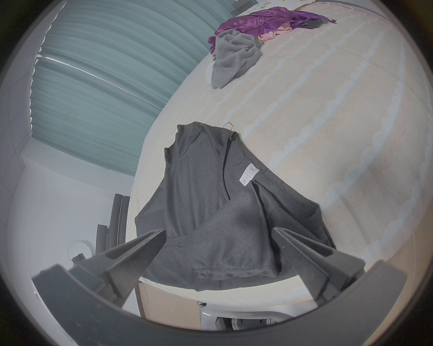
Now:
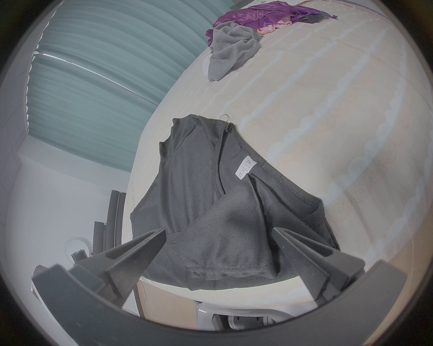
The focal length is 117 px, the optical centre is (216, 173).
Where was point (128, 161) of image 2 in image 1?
[131, 165]
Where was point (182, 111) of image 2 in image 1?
[186, 117]
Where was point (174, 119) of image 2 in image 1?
[178, 126]
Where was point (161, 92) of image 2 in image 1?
[164, 97]
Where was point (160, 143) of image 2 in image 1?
[165, 149]
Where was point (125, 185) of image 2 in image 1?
[129, 189]
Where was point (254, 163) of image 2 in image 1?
[257, 170]
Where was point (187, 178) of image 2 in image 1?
[193, 183]
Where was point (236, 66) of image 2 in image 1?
[239, 74]
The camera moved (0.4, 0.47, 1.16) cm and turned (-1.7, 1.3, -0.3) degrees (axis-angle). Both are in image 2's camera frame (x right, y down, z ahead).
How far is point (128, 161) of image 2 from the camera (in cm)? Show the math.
Same point in image 1: (131, 165)
Lens distortion: too large to triangulate
Depth: about 205.2 cm
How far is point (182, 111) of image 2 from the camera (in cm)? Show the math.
Same point in image 1: (186, 117)
Lens distortion: too large to triangulate
Depth: about 40.8 cm
